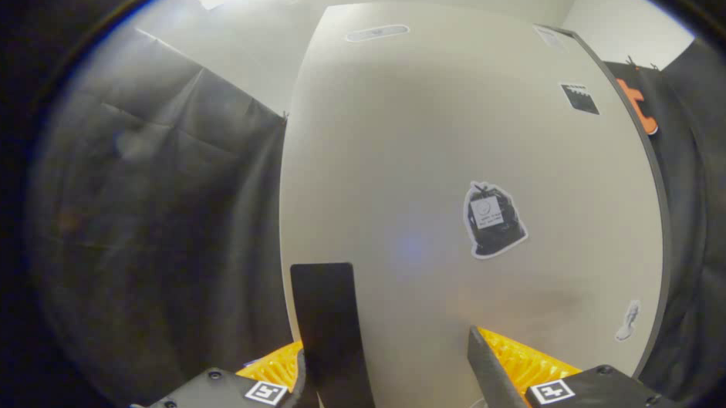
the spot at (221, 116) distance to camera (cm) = 68.9
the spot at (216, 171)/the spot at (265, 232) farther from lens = spot at (265, 232)
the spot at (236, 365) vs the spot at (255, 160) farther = spot at (255, 160)
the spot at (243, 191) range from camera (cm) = 77.2
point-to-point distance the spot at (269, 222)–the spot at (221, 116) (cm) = 45.2
